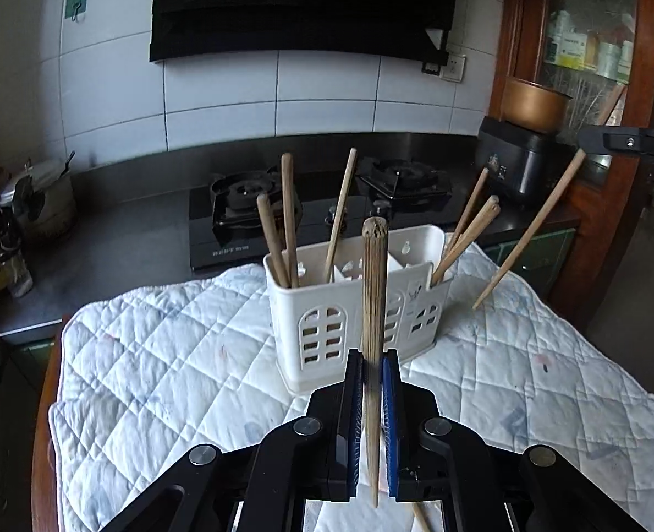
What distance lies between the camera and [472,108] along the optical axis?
1.160m

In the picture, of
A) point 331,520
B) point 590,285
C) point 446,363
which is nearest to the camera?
point 331,520

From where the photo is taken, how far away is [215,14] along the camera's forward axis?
0.676 meters

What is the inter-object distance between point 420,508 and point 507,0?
156.5 cm

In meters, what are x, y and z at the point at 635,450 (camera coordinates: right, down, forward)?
(0.362, 0.226, 0.232)

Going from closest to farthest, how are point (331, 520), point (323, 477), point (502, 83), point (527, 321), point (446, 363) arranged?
point (323, 477) < point (331, 520) < point (446, 363) < point (527, 321) < point (502, 83)

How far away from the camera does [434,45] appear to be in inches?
35.76

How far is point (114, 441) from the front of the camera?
0.913ft

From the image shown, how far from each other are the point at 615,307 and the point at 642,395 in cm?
199.4

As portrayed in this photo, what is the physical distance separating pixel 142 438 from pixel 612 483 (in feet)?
1.682

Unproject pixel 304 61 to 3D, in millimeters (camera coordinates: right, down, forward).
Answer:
(-85, -607, 885)

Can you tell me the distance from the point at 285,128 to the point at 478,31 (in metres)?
0.831

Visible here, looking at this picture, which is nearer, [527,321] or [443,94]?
[527,321]

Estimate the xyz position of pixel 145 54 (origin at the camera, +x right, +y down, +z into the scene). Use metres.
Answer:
(-0.526, -0.576, 0.707)

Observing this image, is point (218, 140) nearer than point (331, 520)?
No

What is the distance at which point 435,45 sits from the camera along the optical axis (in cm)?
91.5

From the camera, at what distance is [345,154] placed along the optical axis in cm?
107.1

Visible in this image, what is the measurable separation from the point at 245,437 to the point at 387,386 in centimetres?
26.2

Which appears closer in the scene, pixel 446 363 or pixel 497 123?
pixel 446 363

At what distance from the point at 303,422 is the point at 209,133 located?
3.267 ft

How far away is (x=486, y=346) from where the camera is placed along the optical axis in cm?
40.7

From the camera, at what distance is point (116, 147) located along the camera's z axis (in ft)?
2.671

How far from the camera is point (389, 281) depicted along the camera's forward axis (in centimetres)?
30.2
